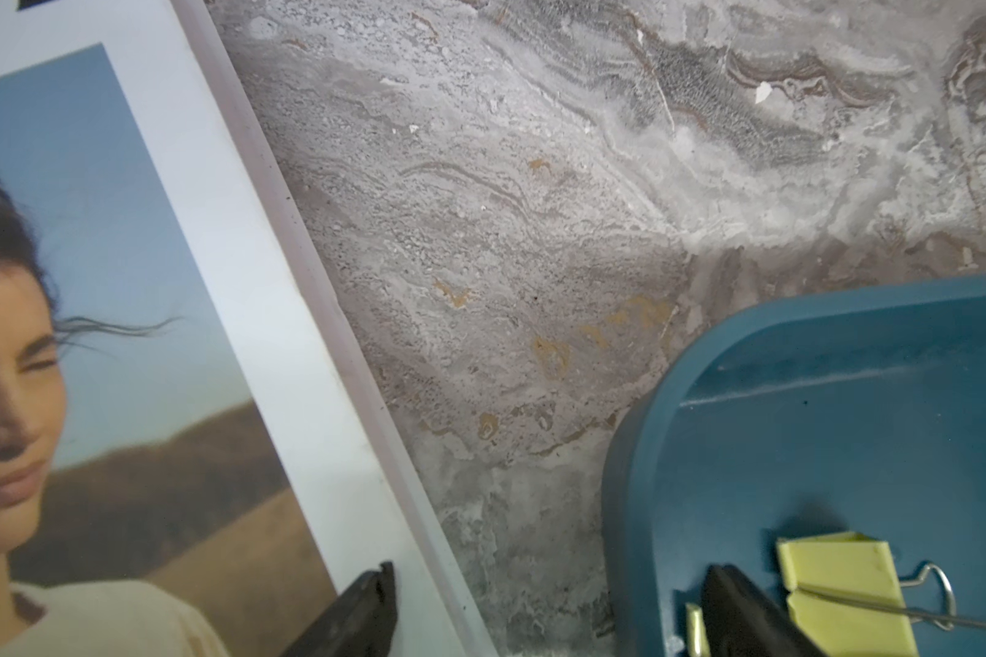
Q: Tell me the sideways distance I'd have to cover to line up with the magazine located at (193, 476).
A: 3.2 inches left
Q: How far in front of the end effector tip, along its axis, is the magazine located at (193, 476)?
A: 0.3 inches
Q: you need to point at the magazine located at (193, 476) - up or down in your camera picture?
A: up
